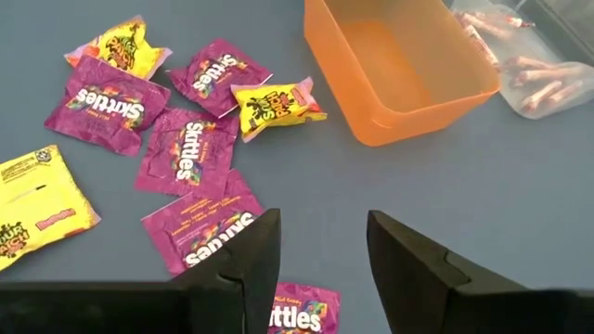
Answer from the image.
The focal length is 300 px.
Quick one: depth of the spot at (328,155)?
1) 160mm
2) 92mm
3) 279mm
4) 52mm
3
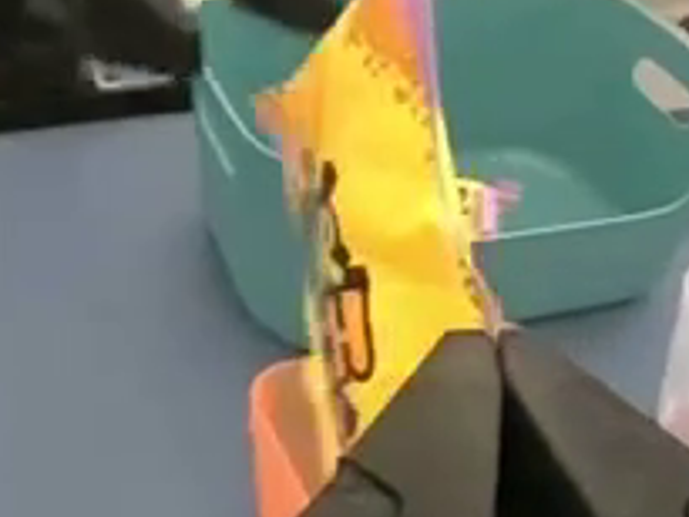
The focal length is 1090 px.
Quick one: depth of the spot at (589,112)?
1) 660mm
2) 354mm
1
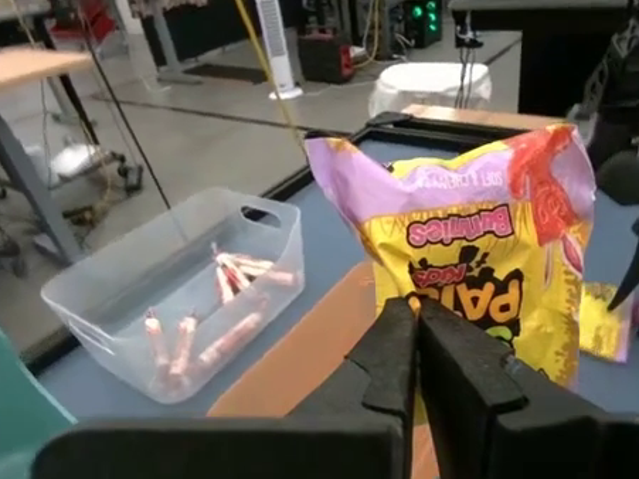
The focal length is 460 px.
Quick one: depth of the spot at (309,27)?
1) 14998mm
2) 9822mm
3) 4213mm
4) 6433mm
3
